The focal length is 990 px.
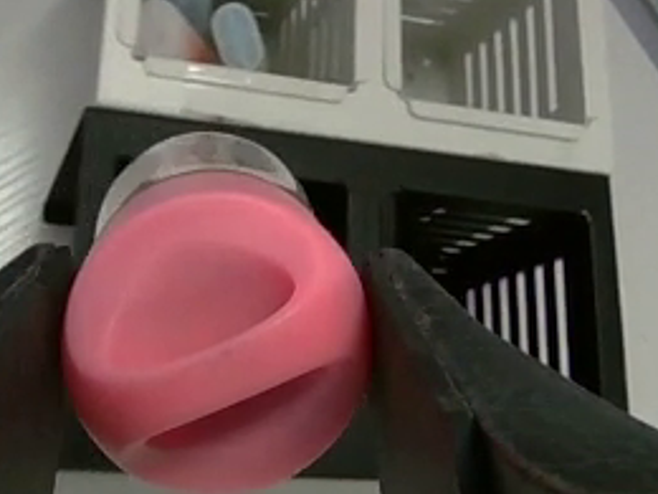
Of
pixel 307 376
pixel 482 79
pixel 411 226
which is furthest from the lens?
pixel 482 79

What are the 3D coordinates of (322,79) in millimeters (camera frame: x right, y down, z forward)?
(-3, -60, 352)

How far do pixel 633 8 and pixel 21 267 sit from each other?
50.4 centimetres

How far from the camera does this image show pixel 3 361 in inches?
4.10

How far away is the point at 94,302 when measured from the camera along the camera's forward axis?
129mm

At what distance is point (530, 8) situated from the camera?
0.40m

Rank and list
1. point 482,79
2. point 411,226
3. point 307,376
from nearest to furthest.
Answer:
point 307,376
point 411,226
point 482,79

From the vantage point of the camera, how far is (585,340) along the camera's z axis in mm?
349

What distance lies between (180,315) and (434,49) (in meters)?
0.35

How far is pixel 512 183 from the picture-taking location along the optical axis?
0.34 m

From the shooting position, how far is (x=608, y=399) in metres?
0.34

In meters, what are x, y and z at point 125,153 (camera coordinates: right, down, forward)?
(-0.062, -0.028, 0.295)

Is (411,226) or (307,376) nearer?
(307,376)

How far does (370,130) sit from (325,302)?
0.664ft

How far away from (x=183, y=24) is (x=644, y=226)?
0.30m

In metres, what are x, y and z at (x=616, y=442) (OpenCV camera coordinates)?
(0.022, 0.015, 0.078)

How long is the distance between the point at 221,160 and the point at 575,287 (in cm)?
23.0

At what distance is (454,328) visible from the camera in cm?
10.9

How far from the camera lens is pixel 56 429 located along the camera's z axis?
130mm

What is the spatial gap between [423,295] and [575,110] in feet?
0.86

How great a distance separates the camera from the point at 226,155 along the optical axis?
0.16m
